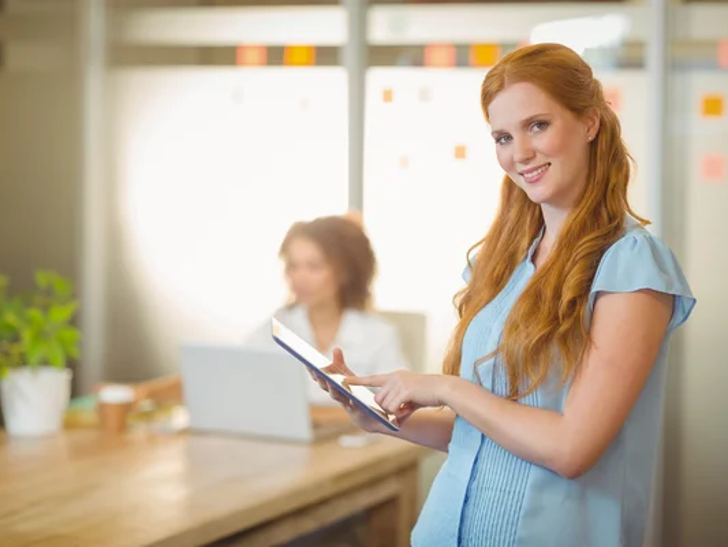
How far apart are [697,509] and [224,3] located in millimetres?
2638

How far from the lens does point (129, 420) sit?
3318 mm

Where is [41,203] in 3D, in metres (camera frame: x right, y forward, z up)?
(-1.39, 5.14, 0.30)

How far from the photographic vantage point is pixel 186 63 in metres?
4.86

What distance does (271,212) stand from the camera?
474 centimetres

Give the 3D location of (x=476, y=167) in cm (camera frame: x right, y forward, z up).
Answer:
(42, 444, 39)

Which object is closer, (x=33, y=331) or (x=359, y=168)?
(x=33, y=331)

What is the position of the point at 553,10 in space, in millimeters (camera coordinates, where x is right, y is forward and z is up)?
(681, 4266, 943)

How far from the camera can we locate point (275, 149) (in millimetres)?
4703

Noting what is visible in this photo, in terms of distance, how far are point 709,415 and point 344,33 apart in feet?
6.41

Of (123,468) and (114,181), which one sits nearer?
(123,468)

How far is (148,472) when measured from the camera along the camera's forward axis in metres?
2.65

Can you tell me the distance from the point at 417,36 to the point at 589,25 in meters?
0.66

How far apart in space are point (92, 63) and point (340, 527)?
2.78m

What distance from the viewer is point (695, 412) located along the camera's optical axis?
4152 millimetres

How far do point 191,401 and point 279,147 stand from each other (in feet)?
6.01

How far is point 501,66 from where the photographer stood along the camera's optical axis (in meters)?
1.57

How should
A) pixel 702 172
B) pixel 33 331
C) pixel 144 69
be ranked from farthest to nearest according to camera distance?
pixel 144 69
pixel 702 172
pixel 33 331

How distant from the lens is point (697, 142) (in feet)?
13.4

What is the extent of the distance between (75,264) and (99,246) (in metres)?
0.13

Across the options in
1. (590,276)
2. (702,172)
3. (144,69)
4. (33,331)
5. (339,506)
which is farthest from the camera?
(144,69)

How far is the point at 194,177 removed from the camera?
4.89 m

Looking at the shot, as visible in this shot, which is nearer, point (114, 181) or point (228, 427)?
point (228, 427)
